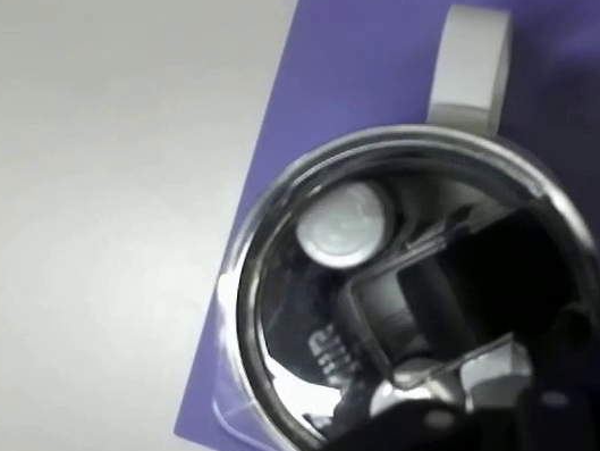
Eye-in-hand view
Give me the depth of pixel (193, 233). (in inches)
11.8
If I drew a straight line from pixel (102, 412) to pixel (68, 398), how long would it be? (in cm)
1.4
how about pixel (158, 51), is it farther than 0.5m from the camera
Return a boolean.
False
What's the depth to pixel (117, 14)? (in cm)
29.7
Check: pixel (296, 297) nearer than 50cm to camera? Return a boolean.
True
